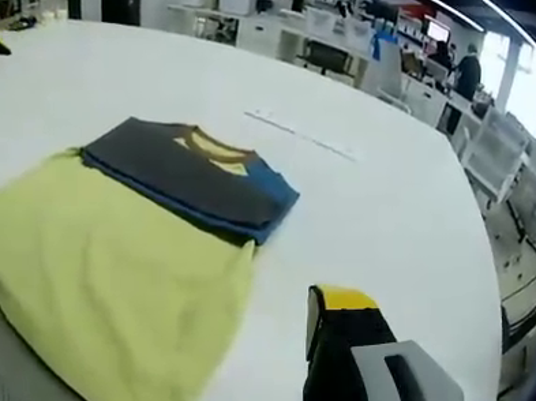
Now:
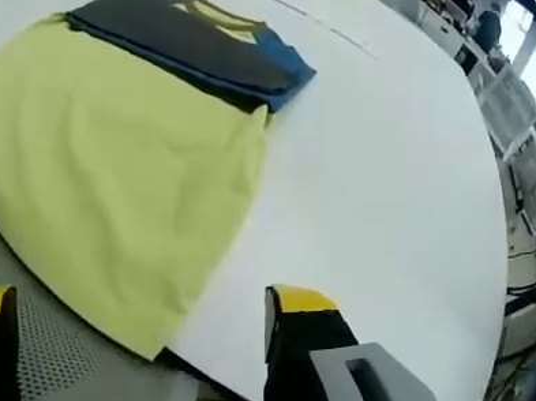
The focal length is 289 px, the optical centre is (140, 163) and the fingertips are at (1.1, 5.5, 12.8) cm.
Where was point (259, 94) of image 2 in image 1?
[248, 230]
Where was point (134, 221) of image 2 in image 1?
[145, 342]
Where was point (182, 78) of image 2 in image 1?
[183, 218]
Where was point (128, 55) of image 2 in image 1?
[136, 194]
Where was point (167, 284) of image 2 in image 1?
[172, 387]
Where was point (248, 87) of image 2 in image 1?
[239, 224]
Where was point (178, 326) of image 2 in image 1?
out of view
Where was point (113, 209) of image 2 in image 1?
[128, 332]
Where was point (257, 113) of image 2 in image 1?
[246, 247]
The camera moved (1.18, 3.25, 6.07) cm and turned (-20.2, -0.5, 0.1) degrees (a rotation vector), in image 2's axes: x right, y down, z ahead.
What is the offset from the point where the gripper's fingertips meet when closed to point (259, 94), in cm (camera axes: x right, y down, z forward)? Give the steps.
Match in image 1: (248, 230)
Lens distortion: too large to triangulate
Estimated depth ≈ 26.4 cm
Right of the camera ≈ 11.9 cm
Down from the camera ≈ -6.9 cm
Offset = (right, down, depth) − fingertips = (11.9, -6.9, 26.4) − (1.1, 5.5, 12.8) = (10.8, -12.4, 13.6) cm
Between the fingers? no
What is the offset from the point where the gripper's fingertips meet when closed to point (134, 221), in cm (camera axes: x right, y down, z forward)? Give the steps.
Match in image 1: (145, 342)
Lens distortion: too large to triangulate
Estimated depth ≈ 20.9 cm
Right of the camera = (x − centre x) × depth ÷ focal length = (134 − 140) × 20.9 ÷ 289 = -0.4 cm
Down from the camera = (y − centre y) × depth ÷ focal length = (221 − 163) × 20.9 ÷ 289 = 4.2 cm
Offset = (right, down, depth) − fingertips = (-0.4, 4.2, 20.9) − (1.1, 5.5, 12.8) = (-1.5, -1.3, 8.1) cm
Between the fingers? no
